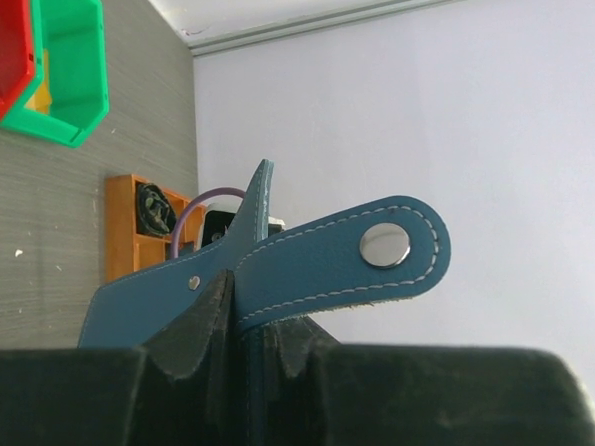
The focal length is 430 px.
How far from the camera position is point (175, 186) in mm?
851

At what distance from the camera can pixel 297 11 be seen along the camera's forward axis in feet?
3.163

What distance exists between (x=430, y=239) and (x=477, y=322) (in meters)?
0.860

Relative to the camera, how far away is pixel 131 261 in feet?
1.928

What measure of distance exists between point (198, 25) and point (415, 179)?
58.5cm

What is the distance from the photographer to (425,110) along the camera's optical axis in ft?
3.063

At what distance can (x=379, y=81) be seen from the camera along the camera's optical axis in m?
0.958

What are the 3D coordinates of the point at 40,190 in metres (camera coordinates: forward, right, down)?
(0.482, -0.305, -0.039)

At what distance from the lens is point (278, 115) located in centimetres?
98.3

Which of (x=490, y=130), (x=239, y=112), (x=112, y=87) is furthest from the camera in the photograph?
(x=239, y=112)

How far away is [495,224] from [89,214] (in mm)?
739

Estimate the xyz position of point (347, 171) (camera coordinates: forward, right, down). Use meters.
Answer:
(0.941, 0.104, -0.110)

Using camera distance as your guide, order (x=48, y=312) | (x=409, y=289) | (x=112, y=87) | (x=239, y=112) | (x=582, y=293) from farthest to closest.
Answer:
1. (x=239, y=112)
2. (x=582, y=293)
3. (x=112, y=87)
4. (x=48, y=312)
5. (x=409, y=289)

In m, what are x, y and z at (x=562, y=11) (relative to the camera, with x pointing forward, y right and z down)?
(0.922, 0.527, -0.424)

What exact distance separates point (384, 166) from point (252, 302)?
0.856 m

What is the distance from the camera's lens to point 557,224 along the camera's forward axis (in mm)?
867

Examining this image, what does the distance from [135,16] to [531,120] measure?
78.5cm

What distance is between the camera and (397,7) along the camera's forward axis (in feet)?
3.164

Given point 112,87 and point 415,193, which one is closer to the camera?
point 112,87

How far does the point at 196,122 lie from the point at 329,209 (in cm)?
37.2

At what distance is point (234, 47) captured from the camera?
1.021m

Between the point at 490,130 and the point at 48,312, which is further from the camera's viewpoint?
the point at 490,130

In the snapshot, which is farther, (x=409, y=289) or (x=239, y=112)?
(x=239, y=112)
